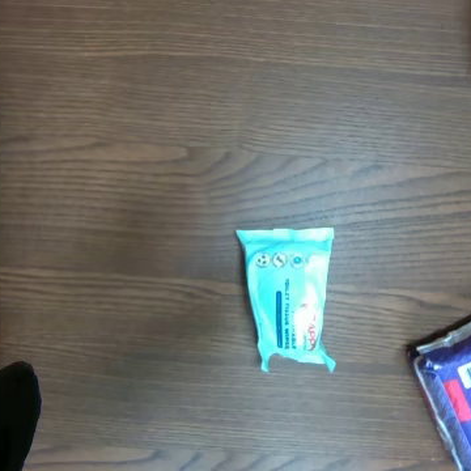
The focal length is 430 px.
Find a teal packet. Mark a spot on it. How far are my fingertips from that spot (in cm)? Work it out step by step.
Where the fingertips would meet: pixel (250, 388), depth: about 9.5 cm
Teal packet: pixel (285, 253), depth: about 37.8 cm
Ahead = object depth - fingertip depth = 37.8 - 9.5 = 28.3 cm
Right of the fingertips: about 2.8 cm
Down from the fingertips: about -2.0 cm
Total distance = sqrt(ahead^2 + right^2 + down^2) = sqrt(28.3^2 + 2.8^2 + (-2.0)^2) = 28.5 cm
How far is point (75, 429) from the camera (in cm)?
39.4
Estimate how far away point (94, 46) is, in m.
0.40
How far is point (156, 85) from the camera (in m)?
0.40
